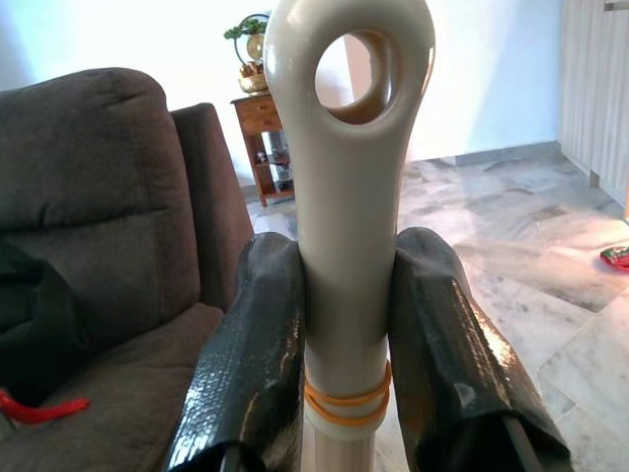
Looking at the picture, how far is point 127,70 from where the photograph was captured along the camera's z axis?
64.5 centimetres

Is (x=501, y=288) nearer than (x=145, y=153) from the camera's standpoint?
No

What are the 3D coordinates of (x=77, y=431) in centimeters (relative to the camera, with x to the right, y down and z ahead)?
(-25.3, 20.9, 44.0)

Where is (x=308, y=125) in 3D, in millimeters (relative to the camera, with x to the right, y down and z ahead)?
(-1, -18, 66)

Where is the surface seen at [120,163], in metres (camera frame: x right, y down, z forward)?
(-0.282, -0.105, 0.597)

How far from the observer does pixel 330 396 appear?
100mm

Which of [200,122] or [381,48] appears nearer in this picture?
[381,48]

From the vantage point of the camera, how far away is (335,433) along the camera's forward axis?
0.345ft

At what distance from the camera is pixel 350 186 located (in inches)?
2.77

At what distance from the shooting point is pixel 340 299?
0.084m

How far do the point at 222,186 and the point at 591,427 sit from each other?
87.7 centimetres

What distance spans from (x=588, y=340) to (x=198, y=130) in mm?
1055

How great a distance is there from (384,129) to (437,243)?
44mm

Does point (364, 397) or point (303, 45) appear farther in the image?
point (364, 397)

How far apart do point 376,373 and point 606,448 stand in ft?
3.168

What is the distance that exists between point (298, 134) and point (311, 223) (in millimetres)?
18

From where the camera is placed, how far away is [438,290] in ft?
0.237

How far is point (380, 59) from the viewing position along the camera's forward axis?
69 millimetres

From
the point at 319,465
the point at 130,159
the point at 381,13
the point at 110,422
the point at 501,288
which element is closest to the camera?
the point at 381,13

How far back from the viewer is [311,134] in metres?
0.067

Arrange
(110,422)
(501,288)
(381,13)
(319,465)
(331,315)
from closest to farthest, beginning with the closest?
(381,13) < (331,315) < (319,465) < (110,422) < (501,288)

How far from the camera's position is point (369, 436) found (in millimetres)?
113

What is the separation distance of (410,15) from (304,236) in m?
0.042
